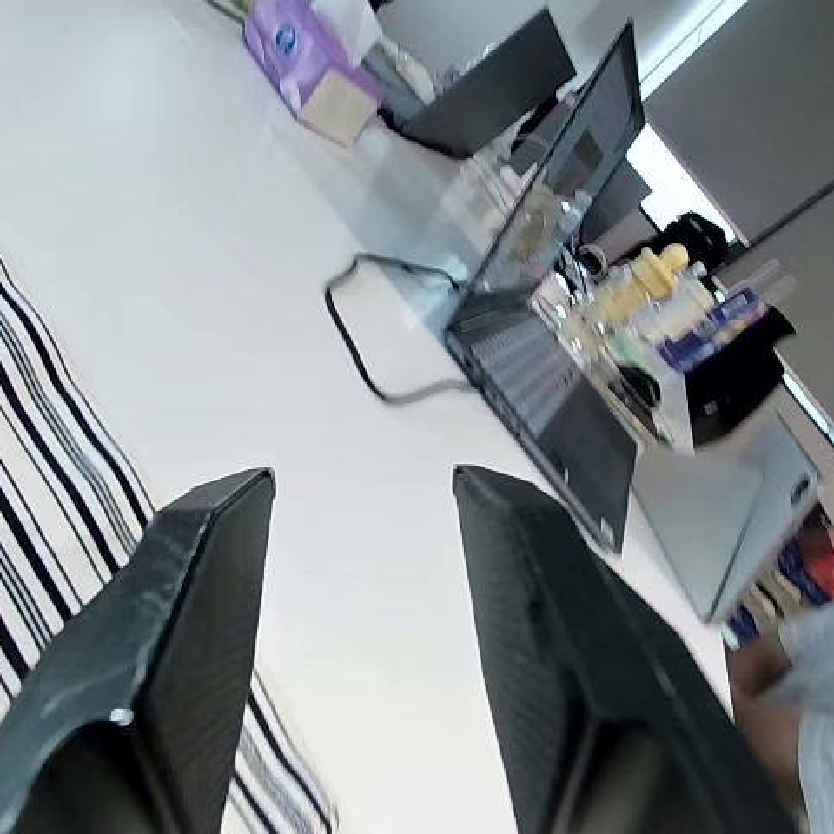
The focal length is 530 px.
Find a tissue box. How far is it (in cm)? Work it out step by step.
Pixel: (329, 94)
Endpoints: (279, 92), (337, 44)
Span in the image = √((337 − 279)² + (92 − 44)²) = 75 px
Actual span ≈ 7.3 cm
Depth = focal length × actual span / span in the image = 530 × 7.3 / 75 = 51.6 cm
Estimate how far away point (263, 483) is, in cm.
9.4
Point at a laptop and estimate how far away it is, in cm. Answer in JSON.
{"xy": [515, 360], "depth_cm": 56.1}
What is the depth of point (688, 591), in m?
0.561
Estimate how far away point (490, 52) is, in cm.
76.1
